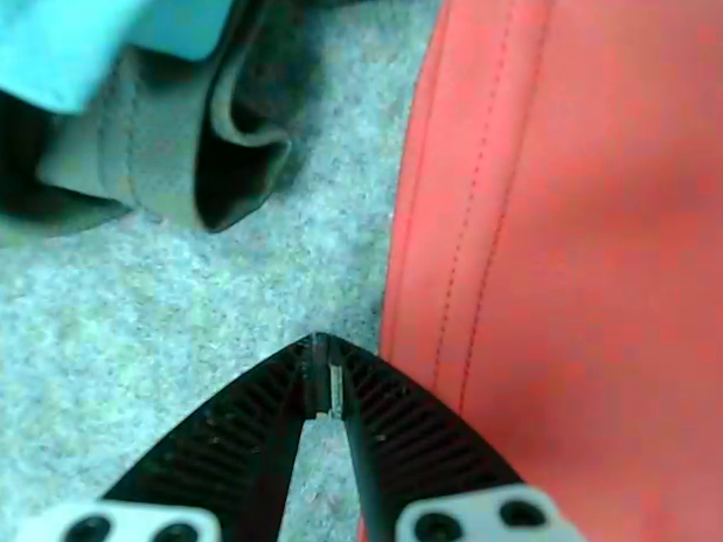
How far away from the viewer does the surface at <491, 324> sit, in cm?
Approximately 11.4 cm.
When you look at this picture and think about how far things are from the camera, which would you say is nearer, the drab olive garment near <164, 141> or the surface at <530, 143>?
That's the drab olive garment near <164, 141>.
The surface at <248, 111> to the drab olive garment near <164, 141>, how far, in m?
About 0.024 m apart.
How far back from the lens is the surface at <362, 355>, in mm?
111 mm or so.
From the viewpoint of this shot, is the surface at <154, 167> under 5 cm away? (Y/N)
N.
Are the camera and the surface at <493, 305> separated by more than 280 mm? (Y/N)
N.
